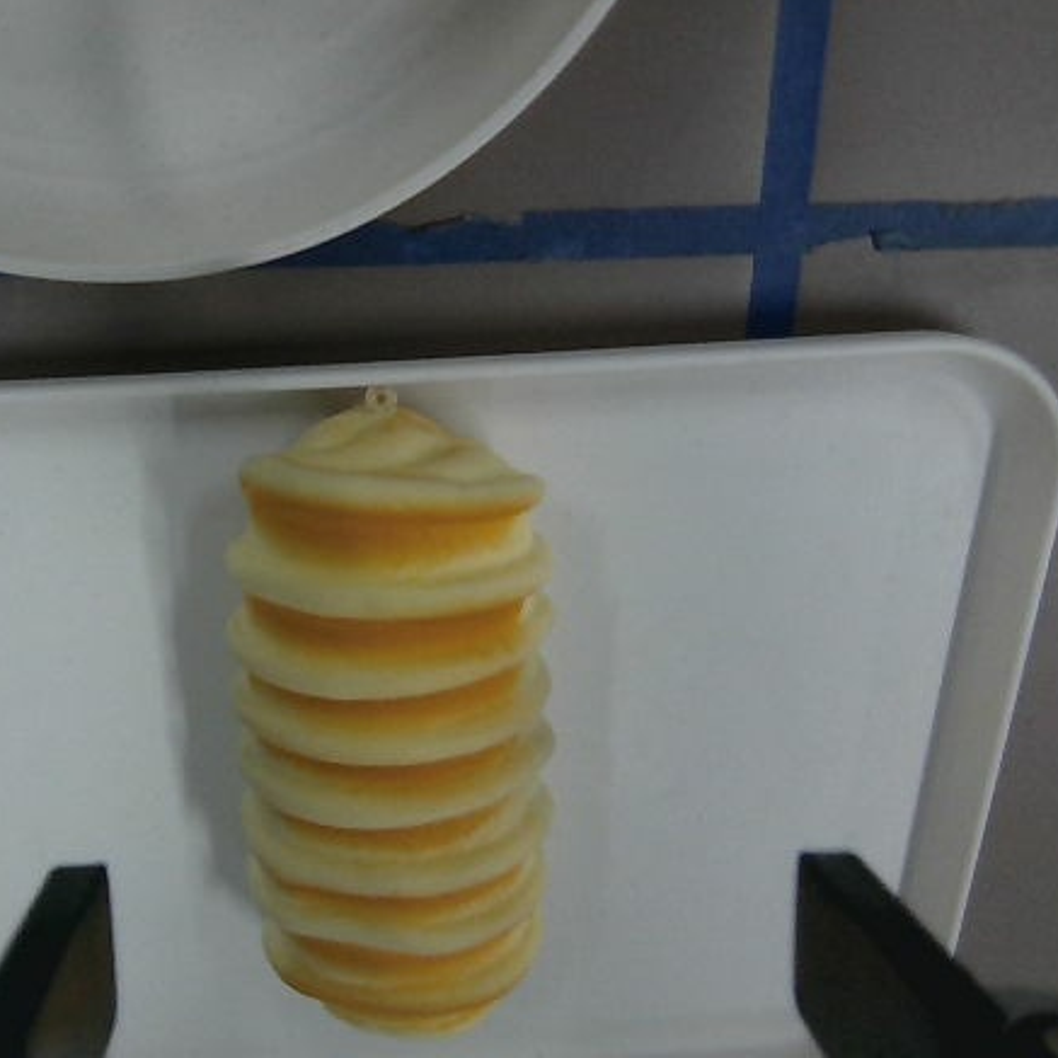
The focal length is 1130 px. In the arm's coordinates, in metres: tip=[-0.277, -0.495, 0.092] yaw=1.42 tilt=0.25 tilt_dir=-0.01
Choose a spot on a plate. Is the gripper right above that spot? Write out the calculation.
Plate: at (71, 88)
Going straight down, the gripper lands at: (415, 686)
Offset right in the picture ≈ -0.058 m
Offset up in the picture ≈ 0.105 m
Picture right, in the arm's axes = (cos(yaw), sin(yaw)) = (cos(1.42), sin(1.42)) = (0.150, 0.989)
Picture up, in the arm's axes = (-sin(yaw), cos(yaw)) = (-0.989, 0.150)
Move = offset right × picture right + offset up × picture up = -0.058 × (0.150, 0.989) + 0.105 × (-0.989, 0.150) = (-0.113, -0.042) m
Goal = tip + move = (-0.277, -0.495) + (-0.113, -0.042) = (-0.390, -0.537) m
Distance to move = √((-0.113)² + (-0.042)²) = 0.121 m
Lined up (within 0.02 m)? 0.121 ≥ 0.02, so no
